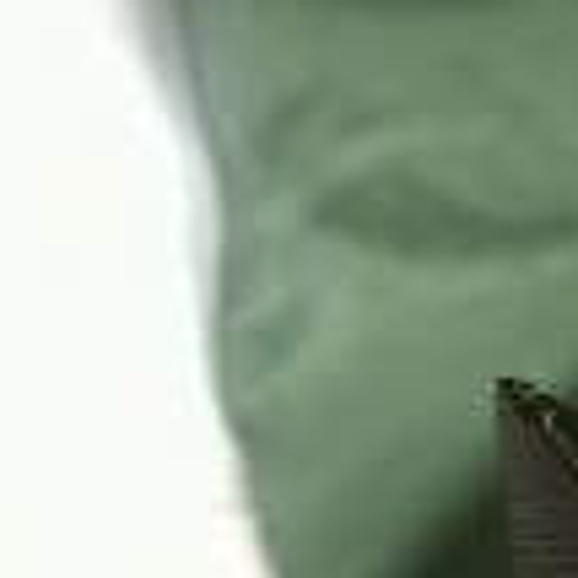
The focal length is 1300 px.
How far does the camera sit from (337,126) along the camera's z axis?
0.221 m

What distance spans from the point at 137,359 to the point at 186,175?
0.044 m

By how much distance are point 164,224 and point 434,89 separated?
0.172 feet

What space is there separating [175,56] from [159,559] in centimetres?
14.1

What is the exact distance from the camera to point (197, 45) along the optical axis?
0.194m

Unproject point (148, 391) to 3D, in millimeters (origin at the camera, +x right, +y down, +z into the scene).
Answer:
(-27, 20, 251)

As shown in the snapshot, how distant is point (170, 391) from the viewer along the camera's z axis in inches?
9.98

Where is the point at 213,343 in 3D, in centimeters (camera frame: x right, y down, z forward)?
(-1.4, 1.0, 24.9)

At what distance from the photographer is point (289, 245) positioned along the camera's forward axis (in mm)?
238

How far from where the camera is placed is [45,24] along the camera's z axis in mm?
179

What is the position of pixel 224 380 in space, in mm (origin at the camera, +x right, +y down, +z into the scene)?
(-13, 18, 259)

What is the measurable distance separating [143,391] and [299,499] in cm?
7.1

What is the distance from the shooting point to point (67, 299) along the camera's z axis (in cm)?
22.2

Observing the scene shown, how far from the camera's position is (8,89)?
0.184 meters

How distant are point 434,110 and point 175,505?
108mm

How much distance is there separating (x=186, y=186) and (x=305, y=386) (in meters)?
0.073

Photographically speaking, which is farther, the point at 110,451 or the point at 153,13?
the point at 110,451

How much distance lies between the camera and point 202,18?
0.625 ft

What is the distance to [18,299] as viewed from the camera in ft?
0.708

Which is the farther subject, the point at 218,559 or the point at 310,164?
the point at 218,559

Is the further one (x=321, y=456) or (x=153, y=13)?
(x=321, y=456)
